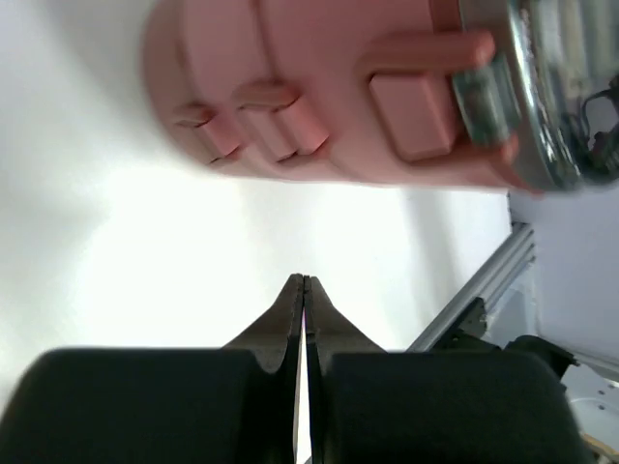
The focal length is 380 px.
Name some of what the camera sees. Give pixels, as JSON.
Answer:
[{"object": "lunch box", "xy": [329, 97]}]

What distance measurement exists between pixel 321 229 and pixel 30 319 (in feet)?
0.78

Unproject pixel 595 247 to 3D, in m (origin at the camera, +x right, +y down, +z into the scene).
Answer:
(0.491, 0.021, 0.644)

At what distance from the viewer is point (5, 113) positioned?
20.8 centimetres

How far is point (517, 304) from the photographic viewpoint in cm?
71.4

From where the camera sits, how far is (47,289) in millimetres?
232

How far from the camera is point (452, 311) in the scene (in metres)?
0.55

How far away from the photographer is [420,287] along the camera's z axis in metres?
0.50

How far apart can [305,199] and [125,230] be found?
15.8cm

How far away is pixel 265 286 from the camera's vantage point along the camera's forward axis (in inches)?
13.31

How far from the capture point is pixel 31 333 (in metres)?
0.23

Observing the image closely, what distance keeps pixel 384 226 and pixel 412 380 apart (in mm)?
408

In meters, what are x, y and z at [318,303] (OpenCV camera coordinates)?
(0.002, 0.020, 0.110)

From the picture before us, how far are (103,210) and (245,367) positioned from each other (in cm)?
25.1

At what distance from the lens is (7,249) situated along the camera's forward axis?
21.7 centimetres

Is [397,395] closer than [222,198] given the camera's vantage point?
Yes

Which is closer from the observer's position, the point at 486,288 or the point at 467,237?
the point at 467,237
